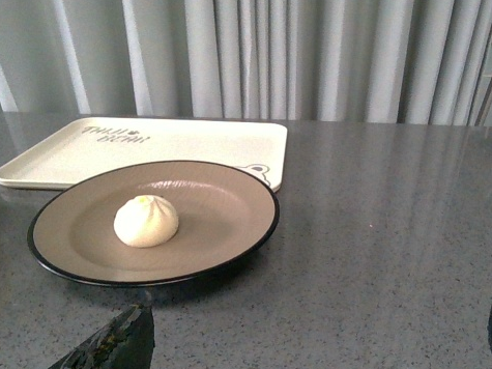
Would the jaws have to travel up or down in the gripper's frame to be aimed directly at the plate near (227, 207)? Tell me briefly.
Go down.

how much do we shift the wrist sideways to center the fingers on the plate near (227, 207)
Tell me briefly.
Roughly 63 mm left.

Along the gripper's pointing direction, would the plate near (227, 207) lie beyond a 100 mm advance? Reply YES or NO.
YES.

